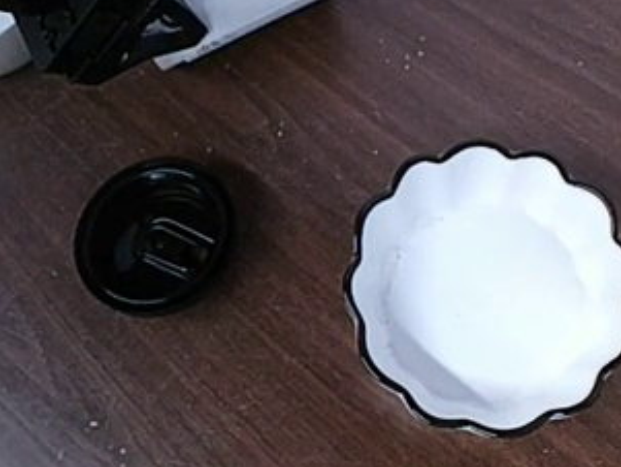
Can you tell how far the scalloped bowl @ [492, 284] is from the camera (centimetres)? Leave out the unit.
35
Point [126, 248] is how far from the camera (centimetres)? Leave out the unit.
37
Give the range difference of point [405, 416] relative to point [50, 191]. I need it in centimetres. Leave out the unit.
-6
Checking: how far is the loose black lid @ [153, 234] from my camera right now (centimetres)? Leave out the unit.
37
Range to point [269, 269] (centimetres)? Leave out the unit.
37
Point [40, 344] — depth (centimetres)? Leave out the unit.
36
